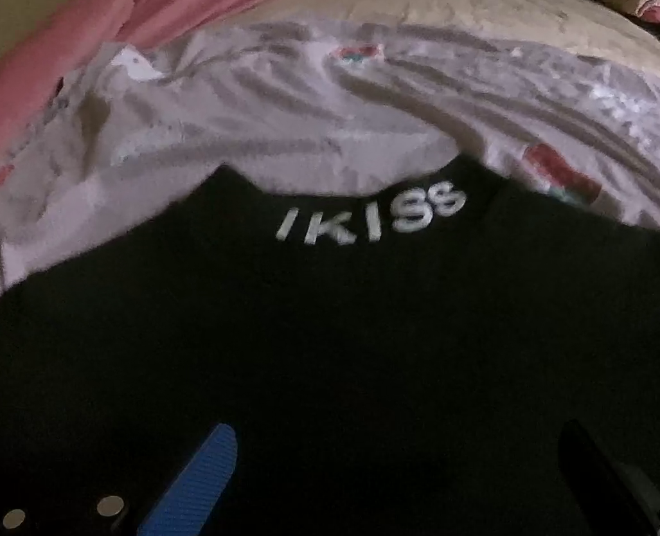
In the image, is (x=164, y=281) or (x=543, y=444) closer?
(x=543, y=444)

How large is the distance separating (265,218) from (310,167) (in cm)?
5.5

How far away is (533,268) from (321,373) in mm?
101

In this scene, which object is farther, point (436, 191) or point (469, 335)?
point (436, 191)

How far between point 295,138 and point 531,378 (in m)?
0.19

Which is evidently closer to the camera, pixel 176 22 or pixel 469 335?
pixel 469 335

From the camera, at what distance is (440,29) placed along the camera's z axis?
1.379ft

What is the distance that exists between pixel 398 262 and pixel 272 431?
85 millimetres

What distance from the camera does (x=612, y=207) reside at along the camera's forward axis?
0.635 feet

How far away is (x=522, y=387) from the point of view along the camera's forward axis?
0.404 feet

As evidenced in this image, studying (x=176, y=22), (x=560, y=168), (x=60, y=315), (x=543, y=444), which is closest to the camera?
(x=543, y=444)

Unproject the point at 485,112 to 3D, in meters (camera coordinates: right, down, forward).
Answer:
(0.113, -0.122, 0.270)

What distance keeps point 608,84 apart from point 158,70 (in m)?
0.55

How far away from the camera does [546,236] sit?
16.7 centimetres

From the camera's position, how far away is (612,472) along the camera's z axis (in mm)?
65

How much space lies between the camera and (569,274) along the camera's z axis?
0.15 meters

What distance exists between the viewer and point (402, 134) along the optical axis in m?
0.25

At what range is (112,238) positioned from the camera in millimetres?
188

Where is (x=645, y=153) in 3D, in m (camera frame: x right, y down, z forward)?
(0.249, -0.105, 0.239)

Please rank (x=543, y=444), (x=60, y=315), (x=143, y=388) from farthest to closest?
(x=60, y=315) > (x=143, y=388) > (x=543, y=444)

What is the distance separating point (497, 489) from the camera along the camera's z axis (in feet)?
0.33

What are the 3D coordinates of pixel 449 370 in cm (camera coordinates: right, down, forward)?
(4.1, 3.5, 13.0)

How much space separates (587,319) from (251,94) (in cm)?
29.9
